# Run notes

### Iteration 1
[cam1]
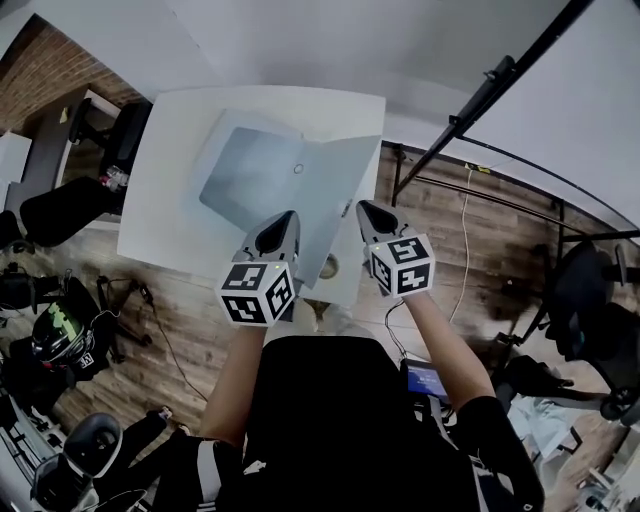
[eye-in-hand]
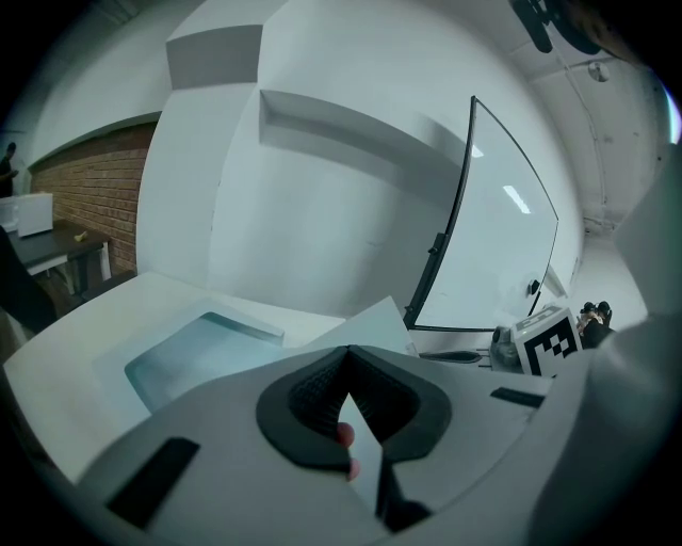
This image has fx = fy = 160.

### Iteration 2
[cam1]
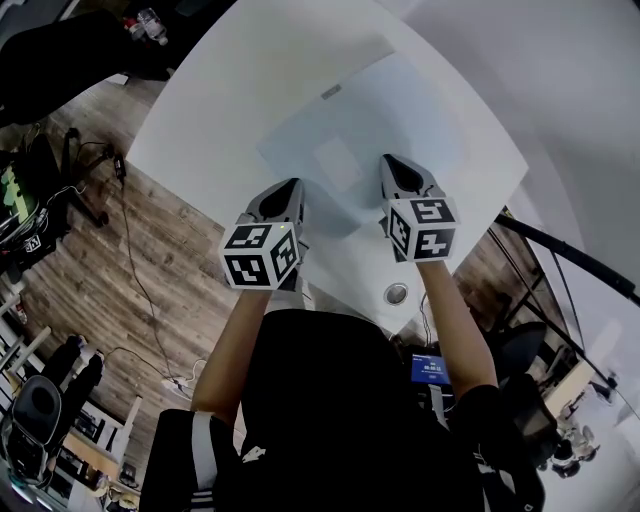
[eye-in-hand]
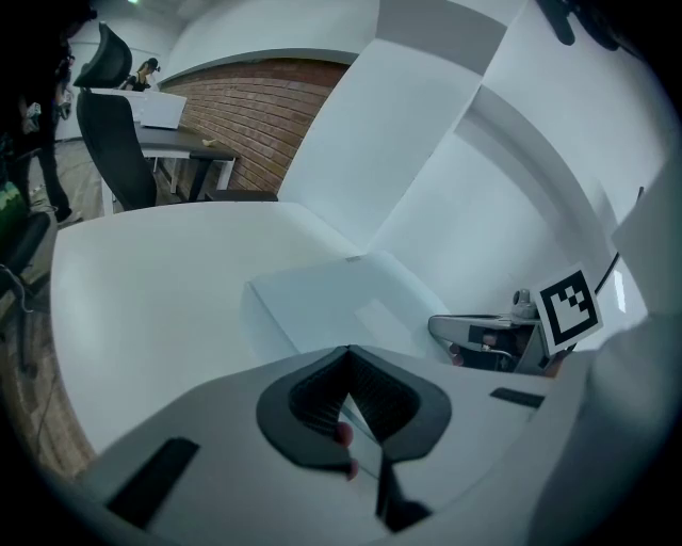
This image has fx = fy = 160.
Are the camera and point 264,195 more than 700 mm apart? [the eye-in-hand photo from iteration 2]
no
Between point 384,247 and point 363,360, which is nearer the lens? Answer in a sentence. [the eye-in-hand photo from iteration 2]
Point 363,360 is closer to the camera.

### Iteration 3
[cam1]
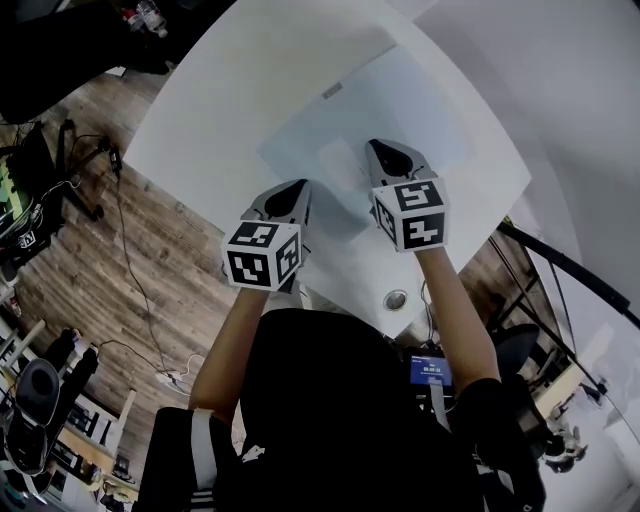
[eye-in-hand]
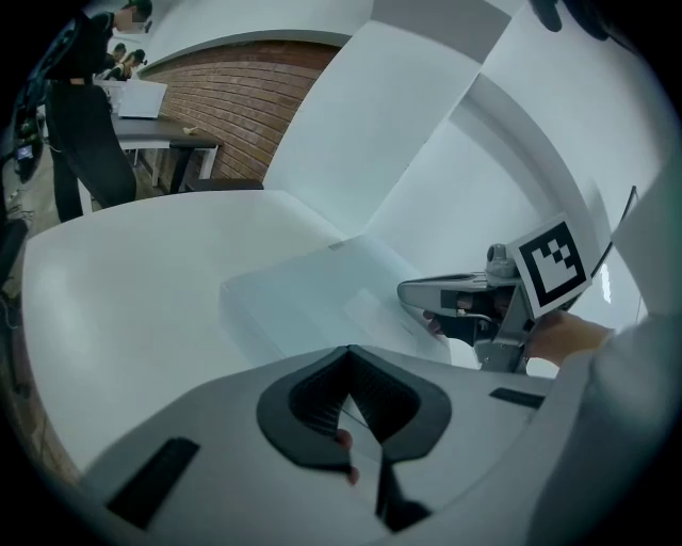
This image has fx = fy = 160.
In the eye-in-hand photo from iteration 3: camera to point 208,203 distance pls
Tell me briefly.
Estimated at 231 mm.
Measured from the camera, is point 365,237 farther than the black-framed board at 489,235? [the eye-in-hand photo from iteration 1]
yes
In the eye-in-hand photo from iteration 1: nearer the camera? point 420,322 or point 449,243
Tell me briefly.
Point 449,243, by the look of it.
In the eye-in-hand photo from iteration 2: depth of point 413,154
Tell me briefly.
Close to 377 mm.
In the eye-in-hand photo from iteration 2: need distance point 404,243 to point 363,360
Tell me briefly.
Just about 635 mm.
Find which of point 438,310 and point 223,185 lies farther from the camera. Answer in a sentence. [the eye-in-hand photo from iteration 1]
My answer is point 438,310.
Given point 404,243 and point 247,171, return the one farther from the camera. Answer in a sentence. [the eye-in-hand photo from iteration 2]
It would be point 247,171.
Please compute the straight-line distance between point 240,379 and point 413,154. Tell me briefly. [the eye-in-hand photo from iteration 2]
Roughly 559 mm.
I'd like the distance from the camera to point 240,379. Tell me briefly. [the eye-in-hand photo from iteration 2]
Around 61 mm.
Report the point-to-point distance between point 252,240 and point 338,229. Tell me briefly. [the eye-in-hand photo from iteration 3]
Approximately 294 mm.
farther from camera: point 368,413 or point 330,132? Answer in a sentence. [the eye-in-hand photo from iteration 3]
That would be point 330,132.
